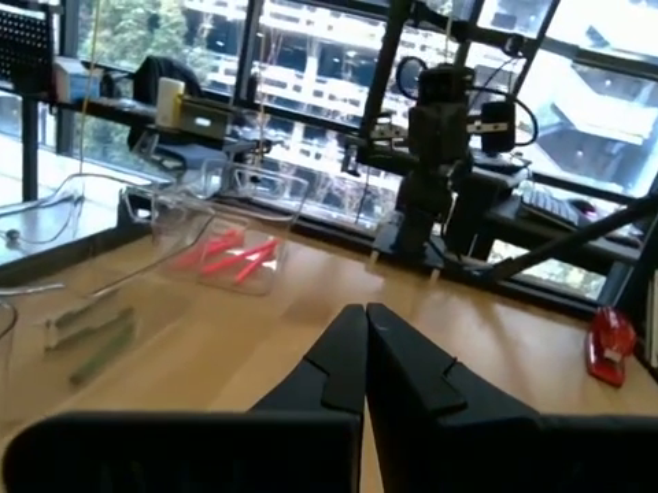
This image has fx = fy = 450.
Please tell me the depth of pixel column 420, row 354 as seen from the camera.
7.7 cm.
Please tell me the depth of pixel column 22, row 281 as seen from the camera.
44.2 cm.
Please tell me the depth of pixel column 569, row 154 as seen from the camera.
340.3 cm.
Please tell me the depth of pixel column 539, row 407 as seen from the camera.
45.4 cm.
